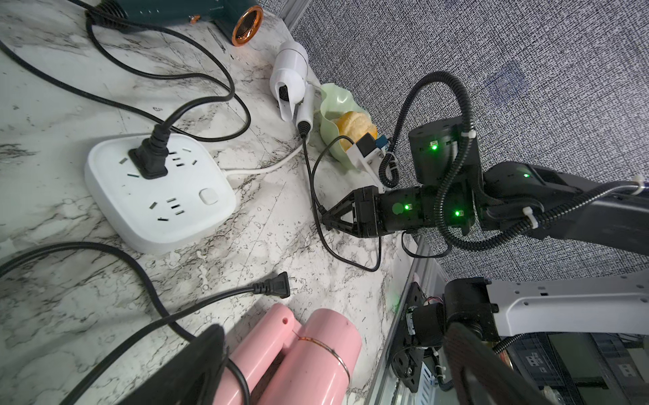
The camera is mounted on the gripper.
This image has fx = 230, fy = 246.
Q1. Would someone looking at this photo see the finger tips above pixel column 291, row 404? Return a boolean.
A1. true

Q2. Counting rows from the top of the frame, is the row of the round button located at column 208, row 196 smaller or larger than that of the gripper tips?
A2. smaller

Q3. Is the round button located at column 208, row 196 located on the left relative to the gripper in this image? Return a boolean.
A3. true

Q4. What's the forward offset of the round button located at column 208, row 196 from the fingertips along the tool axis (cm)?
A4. 14.1

